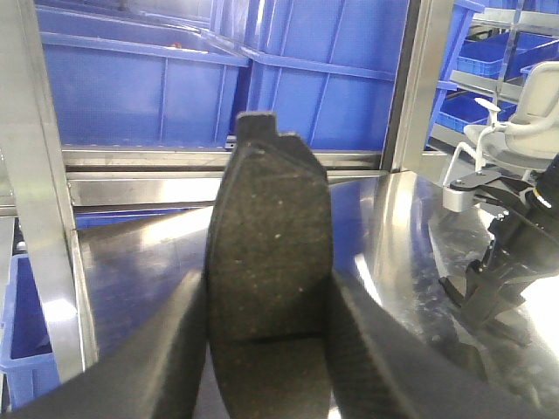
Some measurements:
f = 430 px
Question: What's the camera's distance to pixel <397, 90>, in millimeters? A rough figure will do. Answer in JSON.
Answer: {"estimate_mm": 783}

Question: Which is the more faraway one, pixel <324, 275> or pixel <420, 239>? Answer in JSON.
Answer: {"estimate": "pixel <420, 239>"}

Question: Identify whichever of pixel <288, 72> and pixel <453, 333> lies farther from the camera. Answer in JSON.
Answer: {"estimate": "pixel <288, 72>"}

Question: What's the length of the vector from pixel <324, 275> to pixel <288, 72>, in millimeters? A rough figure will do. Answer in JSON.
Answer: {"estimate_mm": 678}

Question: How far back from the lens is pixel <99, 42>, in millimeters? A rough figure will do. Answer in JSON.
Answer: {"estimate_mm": 634}

